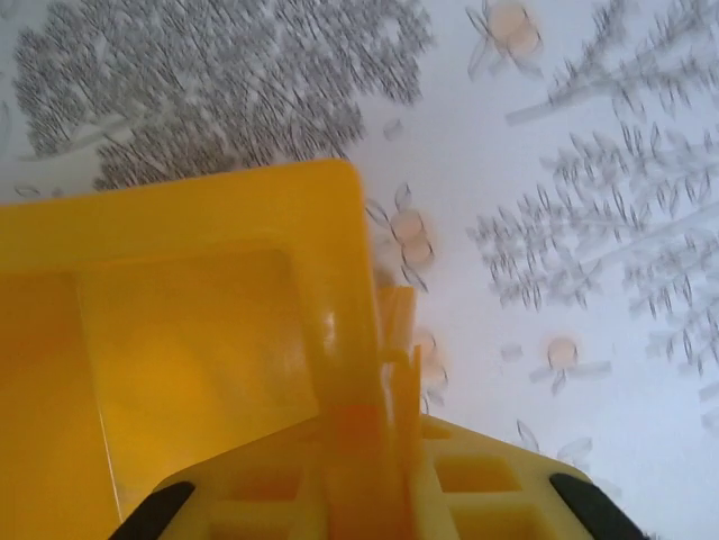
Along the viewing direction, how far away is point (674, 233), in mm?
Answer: about 119 millimeters
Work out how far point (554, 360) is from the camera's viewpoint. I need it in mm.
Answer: about 129 millimeters
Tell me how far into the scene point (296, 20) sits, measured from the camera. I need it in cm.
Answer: about 12 centimeters
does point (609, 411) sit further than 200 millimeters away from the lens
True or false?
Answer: false
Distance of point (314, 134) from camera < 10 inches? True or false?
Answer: true
